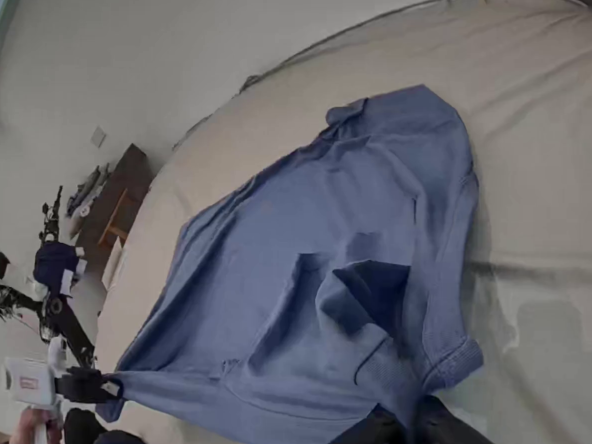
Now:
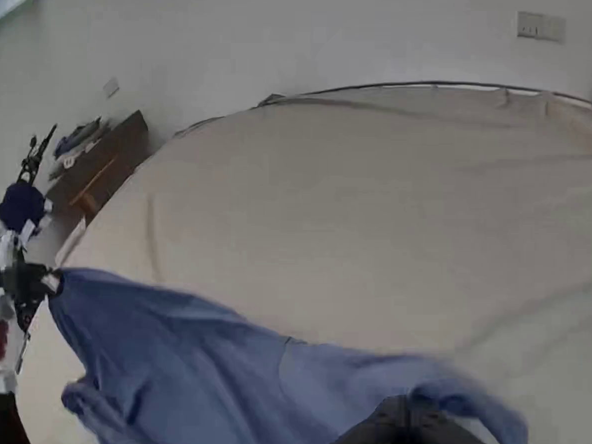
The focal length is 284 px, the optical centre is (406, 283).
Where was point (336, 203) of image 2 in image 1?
[331, 105]
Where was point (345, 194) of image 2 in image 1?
[336, 98]
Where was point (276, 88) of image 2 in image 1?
[250, 71]
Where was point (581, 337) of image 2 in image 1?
[539, 108]
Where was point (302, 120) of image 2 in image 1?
[284, 79]
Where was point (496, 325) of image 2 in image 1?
[468, 118]
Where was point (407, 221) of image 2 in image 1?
[387, 92]
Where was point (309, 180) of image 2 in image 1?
[305, 105]
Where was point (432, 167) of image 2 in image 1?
[396, 60]
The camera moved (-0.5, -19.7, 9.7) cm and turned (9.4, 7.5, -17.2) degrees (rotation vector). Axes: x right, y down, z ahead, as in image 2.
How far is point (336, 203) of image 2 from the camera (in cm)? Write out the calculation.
Match in image 1: (331, 105)
Lens distortion: too large to triangulate
Estimated depth ~ 46.5 cm
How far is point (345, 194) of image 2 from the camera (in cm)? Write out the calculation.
Match in image 1: (336, 98)
Lens distortion: too large to triangulate
Estimated depth ~ 47.8 cm
